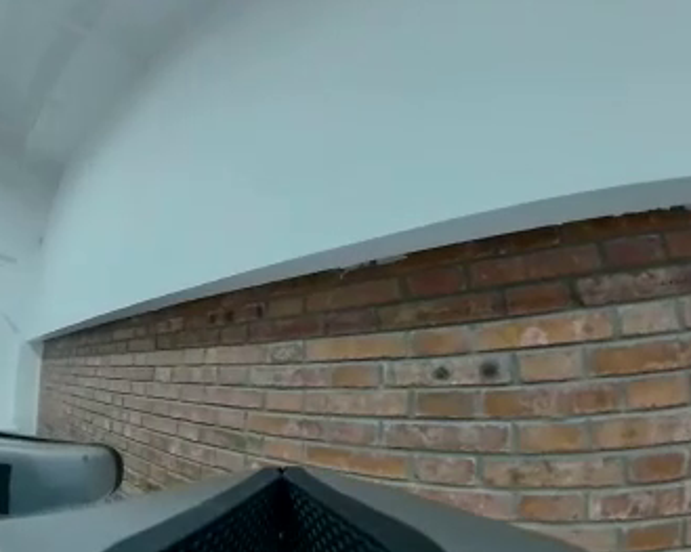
proximity winner the spot at pixel [43, 383] vs the spot at pixel [263, 38] = the spot at pixel [263, 38]
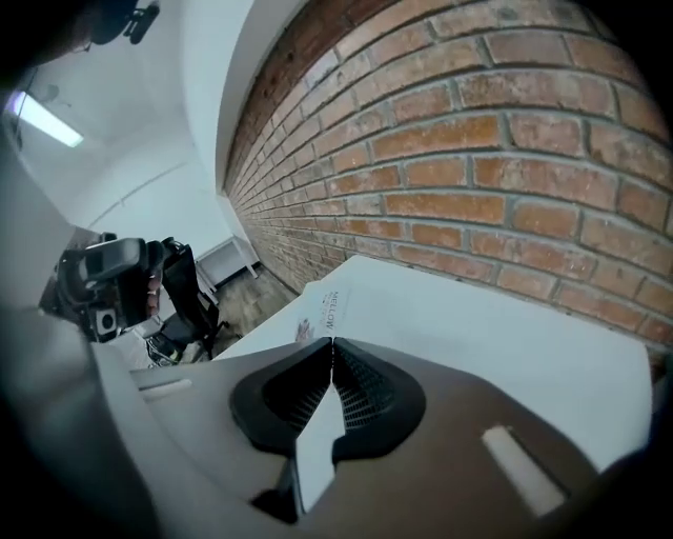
proximity winner the spot at pixel [277, 127] vs the spot at pixel [448, 154] = the spot at pixel [448, 154]
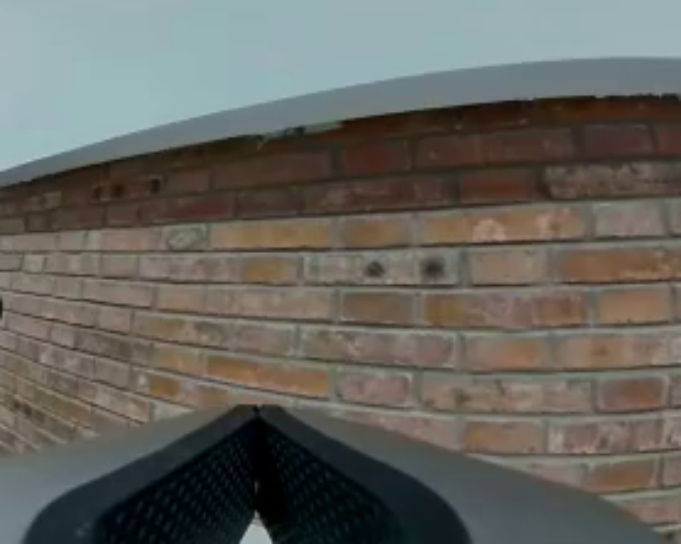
proximity winner the spot at pixel [55, 408] vs the spot at pixel [312, 91] = the spot at pixel [312, 91]
